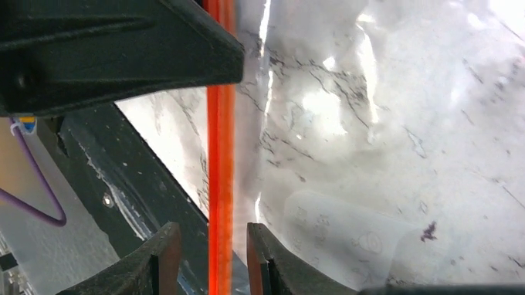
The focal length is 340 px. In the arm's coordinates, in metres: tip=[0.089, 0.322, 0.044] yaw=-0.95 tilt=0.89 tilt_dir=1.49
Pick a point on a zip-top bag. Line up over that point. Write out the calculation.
Zip-top bag: at (425, 140)
Where the gripper would land: (259, 206)
Error right in the picture ≈ 0.070 m
Error up in the picture ≈ 0.045 m
Picture right, in the arm's axes = (cos(yaw), sin(yaw)) = (cos(-0.95), sin(-0.95)) = (0.582, -0.813)
Picture up, in the arm's axes = (-sin(yaw), cos(yaw)) = (0.813, 0.582)
Move = error right · picture right + error up · picture up = 0.070 · (0.582, -0.813) + 0.045 · (0.813, 0.582) = (0.077, -0.031) m
New position = tip + move = (0.089, 0.322) + (0.077, -0.031) = (0.166, 0.291) m
Length of the move = √(0.077² + (-0.031)²) = 0.083 m
Already lined up (within 0.02 m)? 0.083 ≥ 0.02, so no
